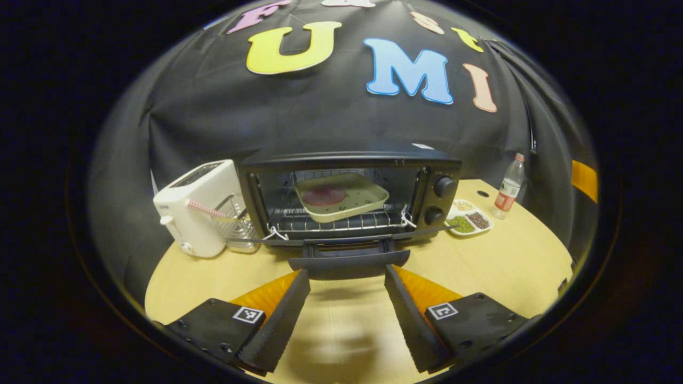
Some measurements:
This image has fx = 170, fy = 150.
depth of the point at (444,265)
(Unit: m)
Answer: Around 0.252 meters
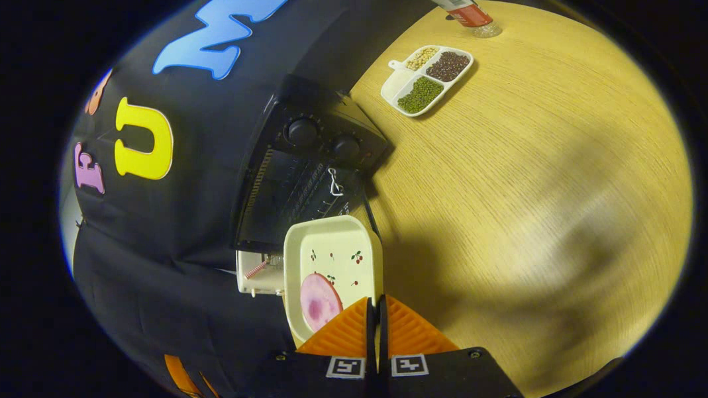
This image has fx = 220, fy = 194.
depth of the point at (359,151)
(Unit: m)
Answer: Around 0.290 meters
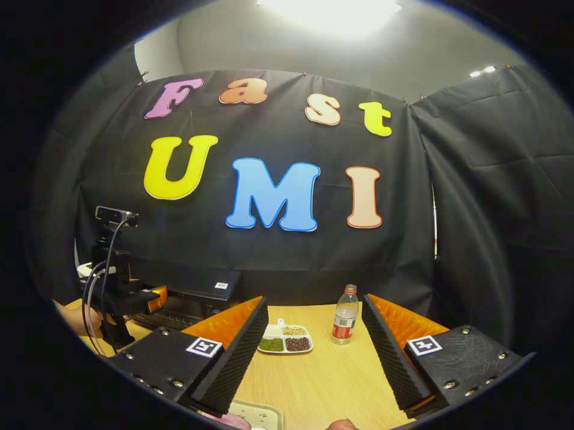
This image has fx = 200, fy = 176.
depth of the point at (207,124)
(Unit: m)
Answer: Around 0.678 meters
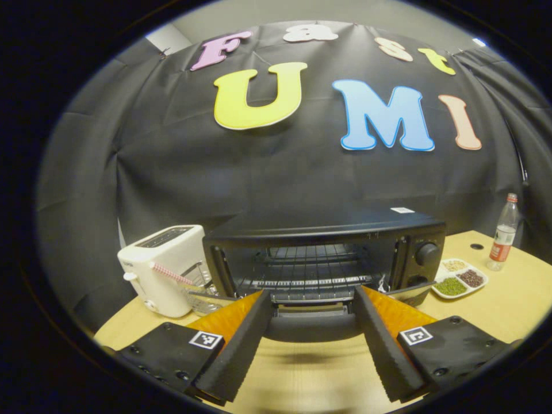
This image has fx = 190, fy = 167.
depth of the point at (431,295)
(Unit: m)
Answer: Around 0.227 meters
